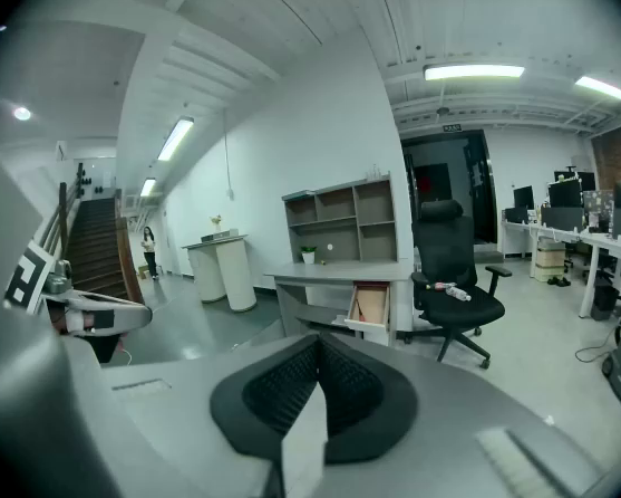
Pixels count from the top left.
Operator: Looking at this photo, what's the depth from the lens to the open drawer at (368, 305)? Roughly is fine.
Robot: 0.86 m
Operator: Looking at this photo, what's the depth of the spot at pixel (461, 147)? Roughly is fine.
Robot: 2.49 m
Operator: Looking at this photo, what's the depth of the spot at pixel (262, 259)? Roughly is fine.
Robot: 1.88 m
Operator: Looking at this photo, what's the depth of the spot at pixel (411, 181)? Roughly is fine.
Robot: 3.27 m
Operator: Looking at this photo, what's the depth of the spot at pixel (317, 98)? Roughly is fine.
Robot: 1.18 m
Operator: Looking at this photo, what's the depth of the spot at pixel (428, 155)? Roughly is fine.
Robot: 2.92 m
